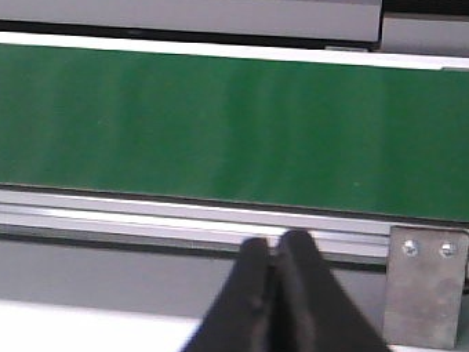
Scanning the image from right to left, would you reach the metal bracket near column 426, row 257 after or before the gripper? before
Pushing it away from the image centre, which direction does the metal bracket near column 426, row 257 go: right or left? right
